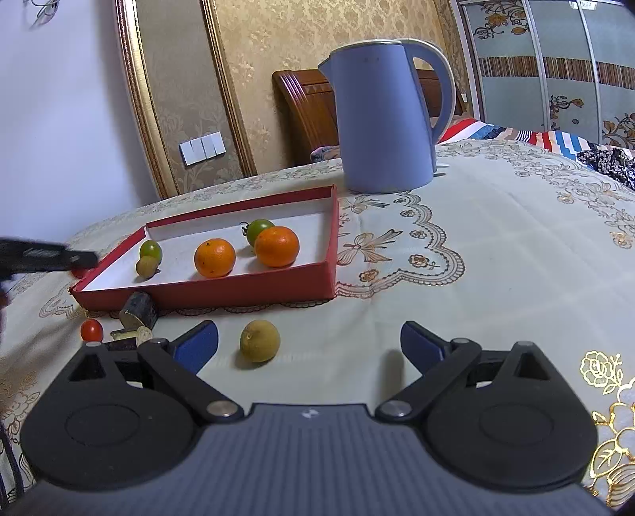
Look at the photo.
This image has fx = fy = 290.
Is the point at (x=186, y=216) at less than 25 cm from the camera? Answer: no
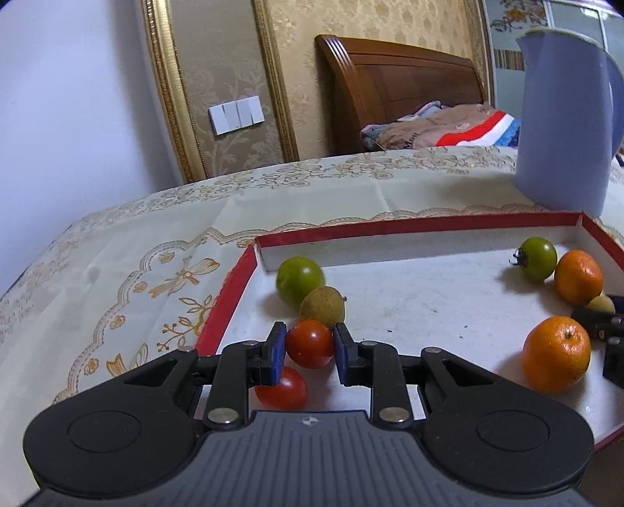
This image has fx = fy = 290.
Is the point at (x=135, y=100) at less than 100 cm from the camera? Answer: yes
